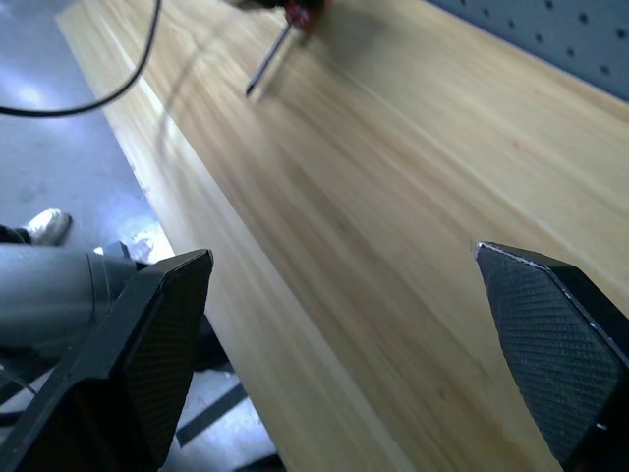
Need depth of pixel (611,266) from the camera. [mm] That's 197mm.
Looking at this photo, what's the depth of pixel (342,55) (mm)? It's 327mm away.
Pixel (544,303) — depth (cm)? Depth: 7.4cm.
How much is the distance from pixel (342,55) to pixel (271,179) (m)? Around 0.131m, point to point.
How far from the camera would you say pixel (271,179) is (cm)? I'd estimate 28.6cm.
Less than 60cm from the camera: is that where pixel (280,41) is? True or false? True.
